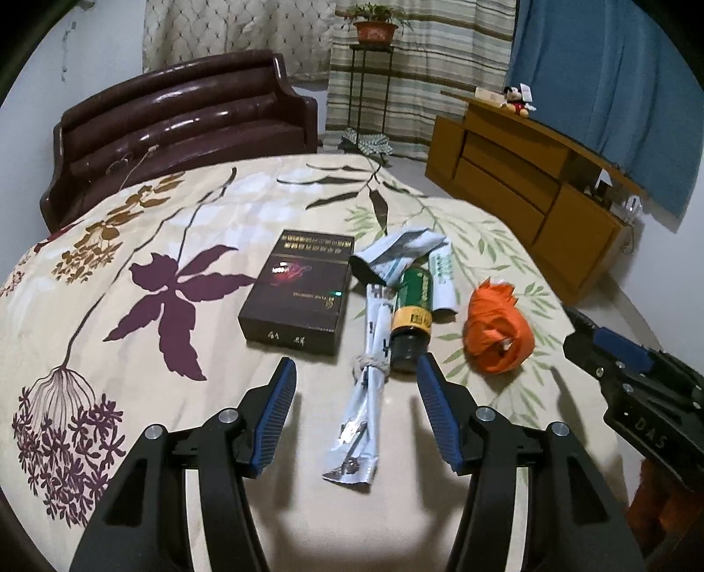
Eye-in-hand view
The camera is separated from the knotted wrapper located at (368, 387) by 12.7 cm.
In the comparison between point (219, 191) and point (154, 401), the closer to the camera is point (154, 401).
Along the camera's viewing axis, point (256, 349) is 14.8 cm out.
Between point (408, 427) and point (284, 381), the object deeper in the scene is point (408, 427).
